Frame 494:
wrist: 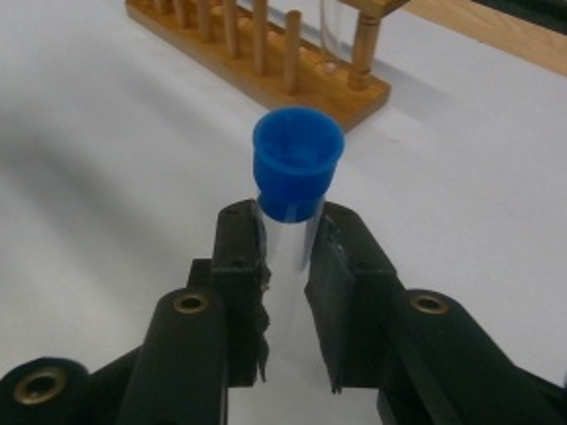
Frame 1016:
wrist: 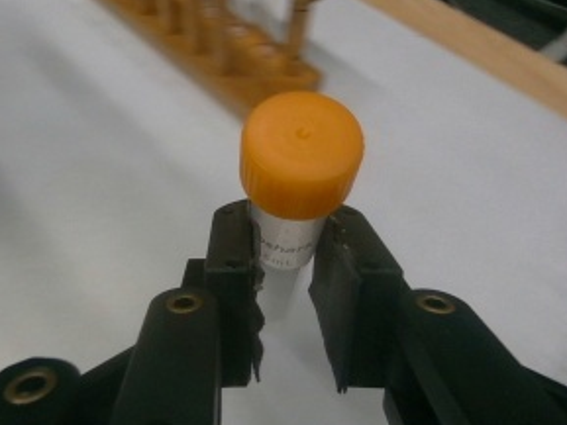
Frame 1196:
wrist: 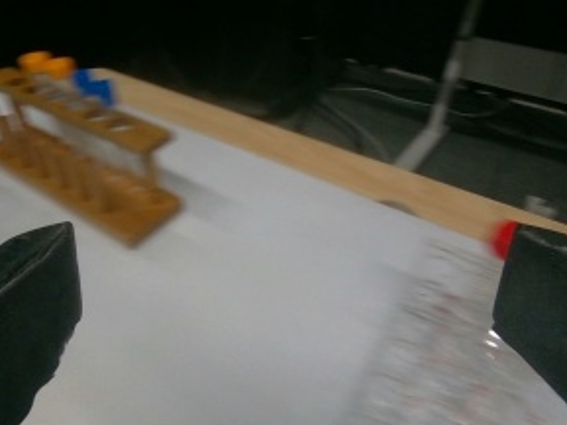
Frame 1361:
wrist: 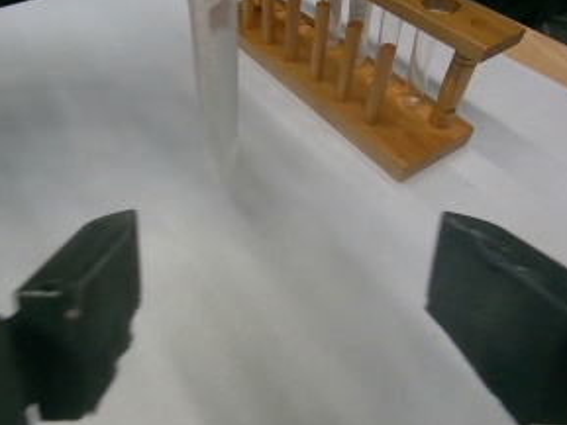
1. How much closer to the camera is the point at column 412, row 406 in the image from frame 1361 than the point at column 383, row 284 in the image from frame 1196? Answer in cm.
14.4 centimeters.
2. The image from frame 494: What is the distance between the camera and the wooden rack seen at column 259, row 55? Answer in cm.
29.4 centimeters.
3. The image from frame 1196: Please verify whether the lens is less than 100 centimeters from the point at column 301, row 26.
No.
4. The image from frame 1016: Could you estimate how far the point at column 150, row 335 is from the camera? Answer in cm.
6.1 centimeters.
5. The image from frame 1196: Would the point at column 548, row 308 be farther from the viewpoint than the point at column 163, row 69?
No.
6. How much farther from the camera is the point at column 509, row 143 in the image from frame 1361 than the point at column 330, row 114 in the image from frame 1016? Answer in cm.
25.5 centimeters.
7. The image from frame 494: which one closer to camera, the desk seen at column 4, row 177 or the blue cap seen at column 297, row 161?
The blue cap.
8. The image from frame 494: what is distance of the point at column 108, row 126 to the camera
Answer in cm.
29.4 centimeters.
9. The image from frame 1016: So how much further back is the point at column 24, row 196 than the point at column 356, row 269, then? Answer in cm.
15.6 centimeters.
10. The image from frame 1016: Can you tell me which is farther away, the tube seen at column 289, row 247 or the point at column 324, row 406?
The point at column 324, row 406.
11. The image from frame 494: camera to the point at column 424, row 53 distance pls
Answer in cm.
35.7 centimeters.
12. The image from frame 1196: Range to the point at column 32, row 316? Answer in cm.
6.7 centimeters.
